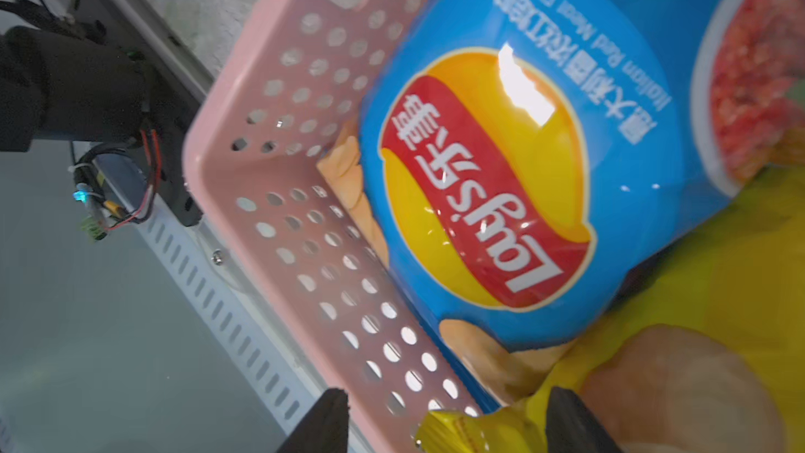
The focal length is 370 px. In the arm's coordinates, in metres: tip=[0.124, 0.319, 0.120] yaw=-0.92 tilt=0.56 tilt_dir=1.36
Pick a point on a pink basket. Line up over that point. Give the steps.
Pink basket: pixel (277, 108)
Spot straight below the gripper: (493, 337)
Gap right in the image ≈ -0.102 m
Gap up in the image ≈ 0.083 m
Image right, in the arm's axes = (cos(yaw), sin(yaw)) = (cos(-0.92), sin(-0.92)) = (0.606, -0.796)
Image up, in the arm's axes = (-sin(yaw), cos(yaw)) = (0.796, 0.606)
Move = gap right × image right + gap up × image up = -0.102 × (0.606, -0.796) + 0.083 × (0.796, 0.606) = (0.004, 0.131) m
Goal = tip + move = (0.124, 0.319) + (0.004, 0.131) = (0.128, 0.450) m
Distance to move = √(0.004² + 0.131²) = 0.131 m
Lined up before the move (within 0.02 m)? 0.131 ≥ 0.02, so no
